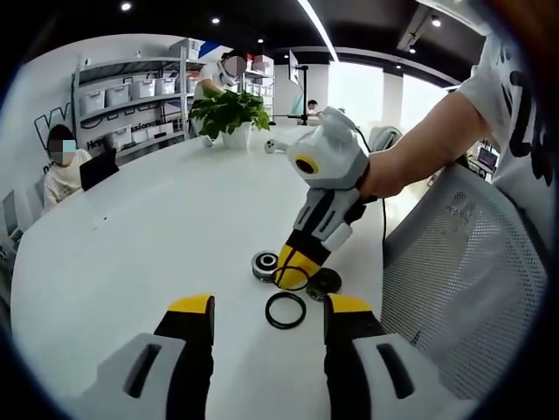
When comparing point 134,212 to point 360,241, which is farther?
point 134,212

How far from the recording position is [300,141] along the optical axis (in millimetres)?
181

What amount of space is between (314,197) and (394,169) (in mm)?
111

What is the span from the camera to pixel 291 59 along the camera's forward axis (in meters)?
1.465

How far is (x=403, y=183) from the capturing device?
20.1 cm

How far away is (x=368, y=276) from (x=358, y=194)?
128 mm

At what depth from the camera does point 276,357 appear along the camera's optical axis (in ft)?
0.468

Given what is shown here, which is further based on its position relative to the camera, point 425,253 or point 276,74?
point 276,74

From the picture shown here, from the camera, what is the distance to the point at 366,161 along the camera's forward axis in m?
0.183

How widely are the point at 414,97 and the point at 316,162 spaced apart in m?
5.663

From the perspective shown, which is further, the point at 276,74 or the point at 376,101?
the point at 276,74

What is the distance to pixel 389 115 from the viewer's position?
383.5cm

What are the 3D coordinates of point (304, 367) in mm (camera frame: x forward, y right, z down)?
(133, 27, 149)

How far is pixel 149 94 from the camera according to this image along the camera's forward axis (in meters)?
1.410

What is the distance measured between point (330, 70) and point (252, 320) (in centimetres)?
578.3

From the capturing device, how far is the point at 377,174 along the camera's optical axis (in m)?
0.191

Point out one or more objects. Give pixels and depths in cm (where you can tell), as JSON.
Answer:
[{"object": "tabletop", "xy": [158, 227], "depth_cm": 31.2}, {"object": "loose rubber ring", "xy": [286, 310]}]

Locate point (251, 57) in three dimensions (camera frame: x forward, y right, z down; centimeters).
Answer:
(328.5, -62.9, -378.6)
